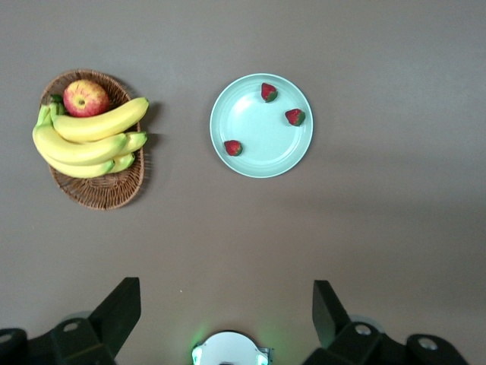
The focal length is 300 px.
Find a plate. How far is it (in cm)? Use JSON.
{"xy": [274, 144], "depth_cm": 59.5}
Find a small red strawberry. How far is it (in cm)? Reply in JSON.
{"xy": [233, 147], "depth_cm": 57.6}
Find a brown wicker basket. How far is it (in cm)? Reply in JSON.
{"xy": [112, 190], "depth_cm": 63.3}
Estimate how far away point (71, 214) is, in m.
0.665
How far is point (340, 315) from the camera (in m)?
0.116
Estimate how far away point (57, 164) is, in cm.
54.2
